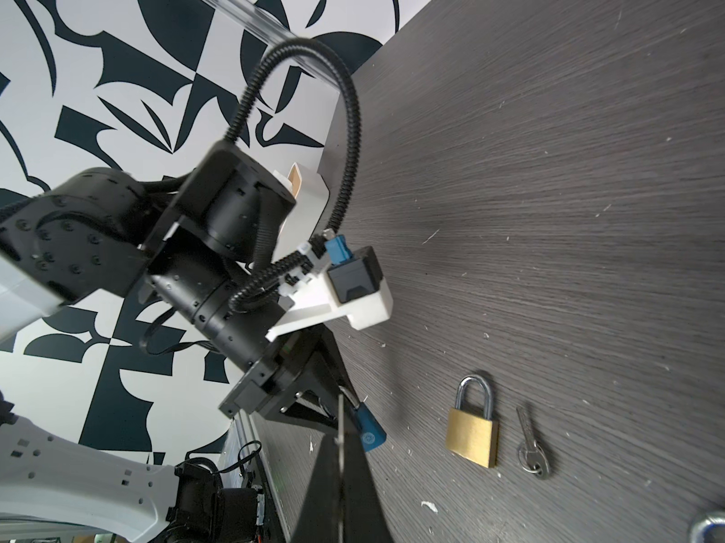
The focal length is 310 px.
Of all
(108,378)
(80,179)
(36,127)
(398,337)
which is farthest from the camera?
(108,378)

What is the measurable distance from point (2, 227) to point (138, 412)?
609 millimetres

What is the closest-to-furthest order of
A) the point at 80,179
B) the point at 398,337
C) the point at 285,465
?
the point at 80,179, the point at 398,337, the point at 285,465

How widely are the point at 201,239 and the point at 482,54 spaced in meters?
0.324

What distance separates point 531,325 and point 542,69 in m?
0.196

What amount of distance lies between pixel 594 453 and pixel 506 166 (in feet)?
0.639

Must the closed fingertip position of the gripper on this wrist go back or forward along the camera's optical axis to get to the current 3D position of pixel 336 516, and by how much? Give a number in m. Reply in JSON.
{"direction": "back", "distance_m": 0.033}

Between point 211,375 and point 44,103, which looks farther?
point 211,375

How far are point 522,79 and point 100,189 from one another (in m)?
0.338

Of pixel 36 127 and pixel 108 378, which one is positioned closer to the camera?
pixel 36 127

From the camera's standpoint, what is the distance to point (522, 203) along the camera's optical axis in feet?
0.784

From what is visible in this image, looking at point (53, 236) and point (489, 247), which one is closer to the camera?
point (53, 236)

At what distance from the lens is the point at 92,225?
0.563ft

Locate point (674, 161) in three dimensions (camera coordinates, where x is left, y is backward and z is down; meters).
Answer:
(-0.163, -0.174, -0.054)

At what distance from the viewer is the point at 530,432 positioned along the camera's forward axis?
187 mm

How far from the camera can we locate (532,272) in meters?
0.217

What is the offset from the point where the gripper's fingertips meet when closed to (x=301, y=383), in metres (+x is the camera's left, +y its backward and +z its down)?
(0.038, -0.128, 0.026)

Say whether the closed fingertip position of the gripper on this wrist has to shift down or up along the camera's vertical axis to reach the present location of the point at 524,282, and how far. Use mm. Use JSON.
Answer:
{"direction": "up", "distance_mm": 44}

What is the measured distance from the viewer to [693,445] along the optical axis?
140 millimetres

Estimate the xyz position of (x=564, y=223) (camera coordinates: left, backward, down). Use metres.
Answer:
(-0.131, -0.210, -0.029)

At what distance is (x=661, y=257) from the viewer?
16.6cm

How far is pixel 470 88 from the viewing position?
0.328m

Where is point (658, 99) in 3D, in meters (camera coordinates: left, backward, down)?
(-0.167, -0.188, -0.091)

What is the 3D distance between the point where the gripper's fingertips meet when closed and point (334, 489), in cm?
2.7

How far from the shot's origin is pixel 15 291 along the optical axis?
6.98 inches

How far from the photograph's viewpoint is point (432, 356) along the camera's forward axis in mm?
268

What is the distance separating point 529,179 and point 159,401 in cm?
76.7
